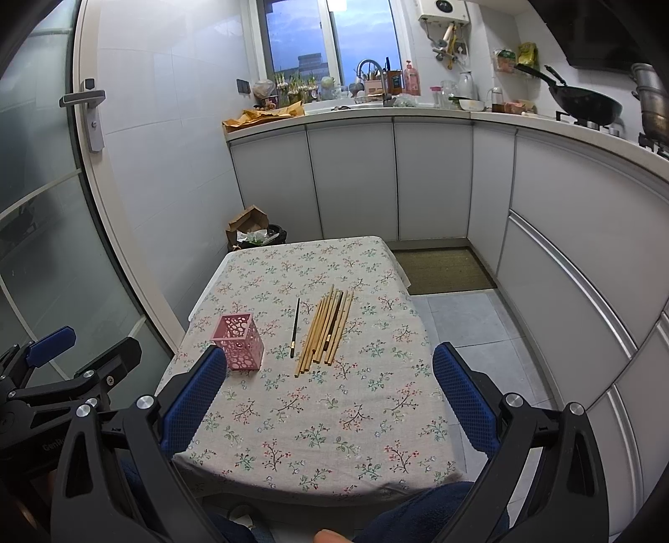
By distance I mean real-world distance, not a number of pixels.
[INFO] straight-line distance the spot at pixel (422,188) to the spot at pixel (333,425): 1140 millimetres
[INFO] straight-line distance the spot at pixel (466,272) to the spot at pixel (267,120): 1230 millimetres
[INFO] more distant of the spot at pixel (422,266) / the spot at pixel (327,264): the spot at pixel (422,266)
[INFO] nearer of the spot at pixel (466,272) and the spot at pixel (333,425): the spot at pixel (333,425)
